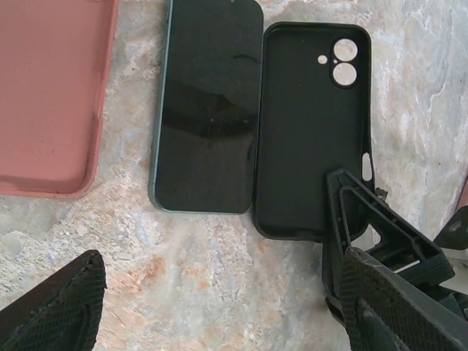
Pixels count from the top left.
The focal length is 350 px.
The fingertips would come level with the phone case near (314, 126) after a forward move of 0.152 metres.
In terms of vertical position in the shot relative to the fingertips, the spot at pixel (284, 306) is further down.
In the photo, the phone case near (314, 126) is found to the right of the gripper.
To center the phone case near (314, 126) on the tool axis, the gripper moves 0.065 metres right and 0.025 metres down.
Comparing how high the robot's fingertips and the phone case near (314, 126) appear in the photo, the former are lower.
